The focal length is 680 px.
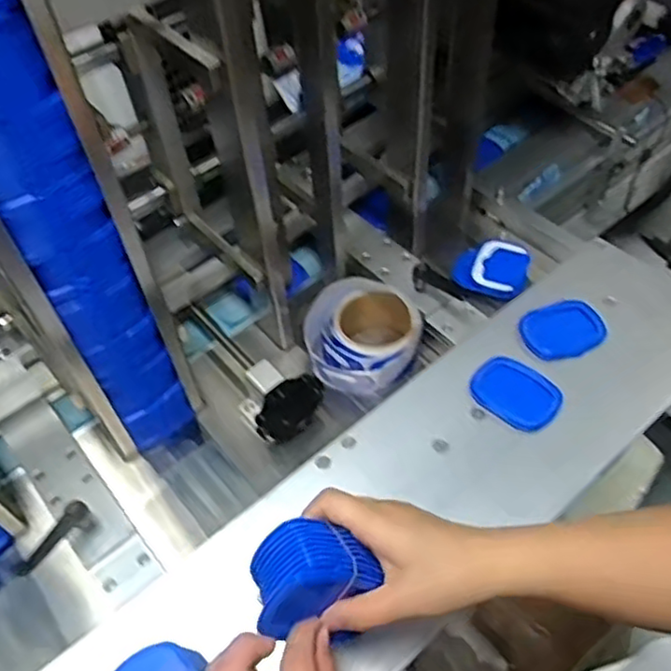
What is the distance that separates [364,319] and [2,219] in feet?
1.328

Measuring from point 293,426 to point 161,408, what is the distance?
12.9 cm

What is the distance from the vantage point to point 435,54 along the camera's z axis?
75.1 centimetres

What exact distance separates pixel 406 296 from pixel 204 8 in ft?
1.170

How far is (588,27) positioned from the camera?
0.763 metres

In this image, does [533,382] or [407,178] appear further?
[407,178]

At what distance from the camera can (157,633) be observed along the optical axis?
529 millimetres

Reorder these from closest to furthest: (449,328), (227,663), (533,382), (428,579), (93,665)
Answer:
(227,663)
(428,579)
(93,665)
(533,382)
(449,328)

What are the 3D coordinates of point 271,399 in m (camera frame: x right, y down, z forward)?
(-0.059, 0.059, 0.627)

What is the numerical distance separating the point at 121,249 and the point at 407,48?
0.322 metres

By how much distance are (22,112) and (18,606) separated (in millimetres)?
426

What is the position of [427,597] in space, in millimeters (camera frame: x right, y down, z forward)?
(56, 159, 410)

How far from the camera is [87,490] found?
602 millimetres

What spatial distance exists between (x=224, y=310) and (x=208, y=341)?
0.149 ft

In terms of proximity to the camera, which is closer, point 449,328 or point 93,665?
point 93,665

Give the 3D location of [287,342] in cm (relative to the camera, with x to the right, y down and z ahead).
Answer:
(-5.3, 0.8, 74.6)

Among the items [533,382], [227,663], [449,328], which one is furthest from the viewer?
[449,328]

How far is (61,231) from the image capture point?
473 mm

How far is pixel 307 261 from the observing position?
0.838 metres

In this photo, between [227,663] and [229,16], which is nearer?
[227,663]

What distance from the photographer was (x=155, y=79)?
0.591 meters

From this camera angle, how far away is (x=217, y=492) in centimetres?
64.7

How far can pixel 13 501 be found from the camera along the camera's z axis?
65.8 cm
